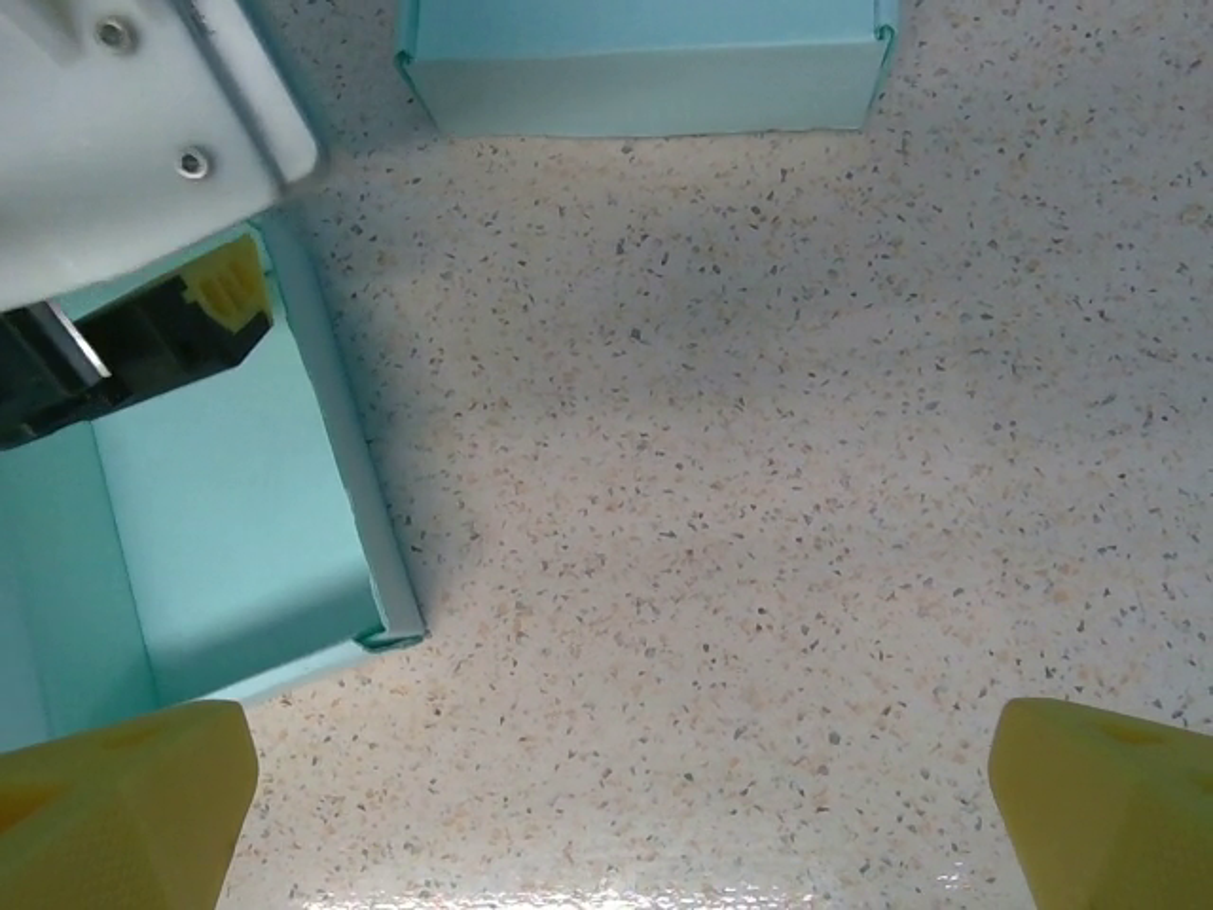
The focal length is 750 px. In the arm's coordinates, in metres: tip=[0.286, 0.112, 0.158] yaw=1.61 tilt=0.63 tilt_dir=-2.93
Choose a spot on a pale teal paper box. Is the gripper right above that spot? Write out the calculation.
Pale teal paper box: at (495, 67)
Going straight down, the gripper lands at: (677, 646)
Error right in the image ≈ -0.049 m
Error up in the image ≈ 0.179 m
Image right, in the arm's axes = (cos(yaw), sin(yaw)) = (cos(1.61), sin(1.61)) = (-0.039, 0.999)
Image up, in the arm's axes = (-sin(yaw), cos(yaw)) = (-0.999, -0.039)
Move = error right * image right + error up * image up = -0.049 * (-0.039, 0.999) + 0.179 * (-0.999, -0.039) = (-0.177, -0.056) m
Goal = tip + move = (0.286, 0.112) + (-0.177, -0.056) = (0.109, 0.056) m
Distance to move = sqrt((-0.177)^2 + (-0.056)^2) = 0.186 m
Lined up (within 0.02 m)? 0.186 >= 0.02, so no
